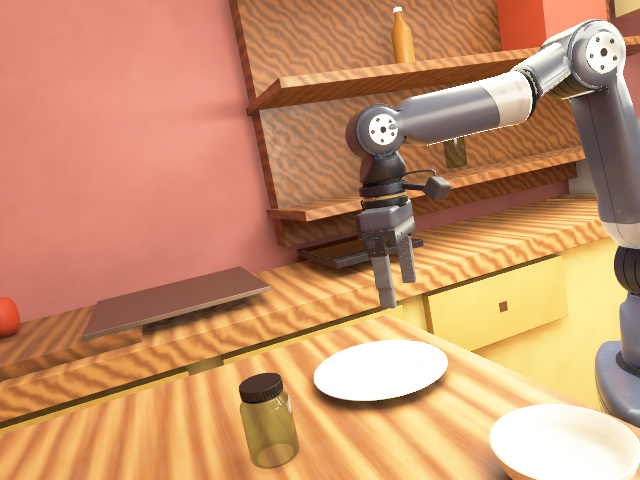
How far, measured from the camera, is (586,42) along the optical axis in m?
0.658

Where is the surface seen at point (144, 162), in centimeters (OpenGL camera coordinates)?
(-70.2, 31.0, -189.3)

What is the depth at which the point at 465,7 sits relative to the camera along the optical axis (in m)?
2.209

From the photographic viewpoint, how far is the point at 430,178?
0.610 metres

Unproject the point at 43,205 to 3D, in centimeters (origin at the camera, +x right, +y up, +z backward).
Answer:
(-104.0, 13.0, -178.0)

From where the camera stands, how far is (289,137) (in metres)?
1.960

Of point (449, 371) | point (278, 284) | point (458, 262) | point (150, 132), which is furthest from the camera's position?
point (150, 132)

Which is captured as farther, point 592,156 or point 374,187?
point 592,156

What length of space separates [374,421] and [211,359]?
0.749 meters

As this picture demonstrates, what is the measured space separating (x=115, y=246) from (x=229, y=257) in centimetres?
45.4

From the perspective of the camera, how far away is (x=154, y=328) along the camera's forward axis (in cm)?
145.8

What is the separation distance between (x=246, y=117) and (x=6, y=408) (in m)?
1.349

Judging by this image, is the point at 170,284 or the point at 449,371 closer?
the point at 449,371

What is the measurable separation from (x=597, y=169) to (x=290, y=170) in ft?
4.448

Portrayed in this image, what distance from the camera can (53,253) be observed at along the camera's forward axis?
1804 millimetres

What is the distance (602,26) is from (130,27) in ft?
5.630

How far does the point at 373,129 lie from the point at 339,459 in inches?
18.43

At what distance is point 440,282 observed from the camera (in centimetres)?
159.3

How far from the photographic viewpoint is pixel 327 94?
183.5cm

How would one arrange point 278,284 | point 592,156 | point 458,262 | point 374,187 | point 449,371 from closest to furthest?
point 374,187 → point 592,156 → point 449,371 → point 458,262 → point 278,284

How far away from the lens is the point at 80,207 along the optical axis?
1824 mm

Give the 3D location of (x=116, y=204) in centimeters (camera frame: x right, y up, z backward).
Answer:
(-80.3, 14.0, -186.8)

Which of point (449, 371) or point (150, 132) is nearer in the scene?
point (449, 371)
